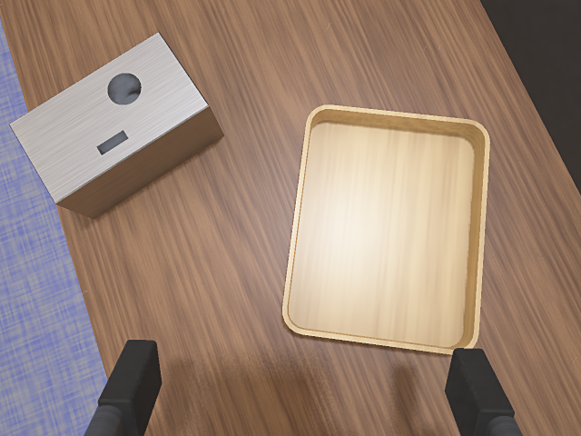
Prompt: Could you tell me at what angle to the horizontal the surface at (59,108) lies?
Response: approximately 0°

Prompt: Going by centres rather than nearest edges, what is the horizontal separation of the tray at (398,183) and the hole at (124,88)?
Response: approximately 4.6 inches

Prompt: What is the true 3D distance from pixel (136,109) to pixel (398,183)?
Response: approximately 4.5 inches

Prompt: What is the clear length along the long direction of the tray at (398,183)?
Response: approximately 3.7 inches

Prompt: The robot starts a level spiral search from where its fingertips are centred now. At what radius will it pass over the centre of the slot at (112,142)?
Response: approximately 4.3 inches

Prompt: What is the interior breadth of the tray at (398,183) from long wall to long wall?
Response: approximately 2.9 inches

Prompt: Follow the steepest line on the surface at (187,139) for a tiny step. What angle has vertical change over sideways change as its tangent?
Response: approximately 90°

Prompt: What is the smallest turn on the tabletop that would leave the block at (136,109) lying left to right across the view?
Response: approximately 34°

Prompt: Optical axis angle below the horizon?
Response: approximately 80°

